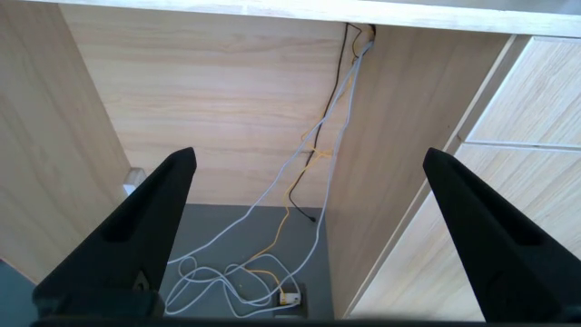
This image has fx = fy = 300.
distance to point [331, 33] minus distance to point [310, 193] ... -0.449 m
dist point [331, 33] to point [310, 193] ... 0.634 m
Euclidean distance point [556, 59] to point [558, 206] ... 0.276 m
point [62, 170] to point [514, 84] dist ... 0.959 m
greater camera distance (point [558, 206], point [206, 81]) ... point [206, 81]
